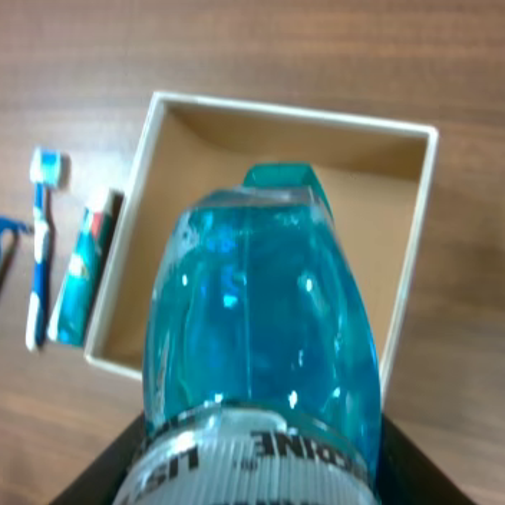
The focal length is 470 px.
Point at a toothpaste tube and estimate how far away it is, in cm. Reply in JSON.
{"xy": [85, 266], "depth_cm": 40.5}
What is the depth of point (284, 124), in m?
0.313
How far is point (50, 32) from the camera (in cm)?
47.2
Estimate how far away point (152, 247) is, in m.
0.331
